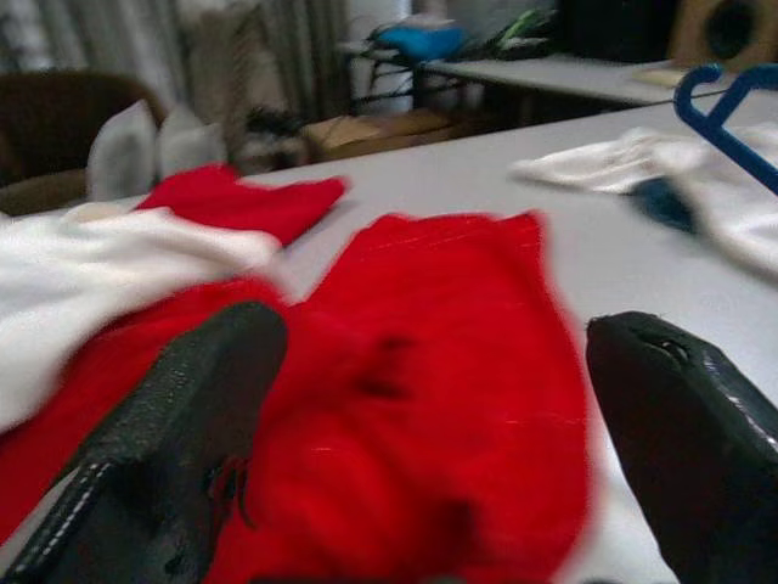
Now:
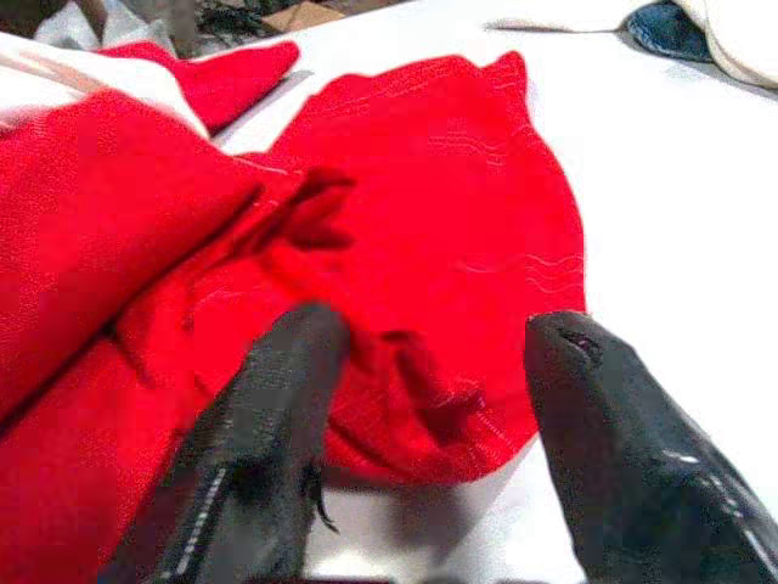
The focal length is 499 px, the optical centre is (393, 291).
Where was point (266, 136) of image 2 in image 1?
[319, 261]
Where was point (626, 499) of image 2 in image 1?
on the gripper
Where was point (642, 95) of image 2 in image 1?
[645, 262]
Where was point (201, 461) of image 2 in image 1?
on the gripper
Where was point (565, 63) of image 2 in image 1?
[580, 223]
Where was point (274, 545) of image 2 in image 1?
on the gripper
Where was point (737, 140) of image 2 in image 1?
[725, 316]
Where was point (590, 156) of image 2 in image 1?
hidden
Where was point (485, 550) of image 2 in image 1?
out of view
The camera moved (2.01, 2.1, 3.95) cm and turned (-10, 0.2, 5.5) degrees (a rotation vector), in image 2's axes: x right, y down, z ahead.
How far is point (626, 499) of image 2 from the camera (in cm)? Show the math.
In image 1: it moves with the camera, so can't triangulate
Depth by eye ≈ 6.3 cm
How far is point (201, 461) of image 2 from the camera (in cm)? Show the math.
In image 1: it moves with the camera, so can't triangulate
Depth by eye ≈ 6.0 cm
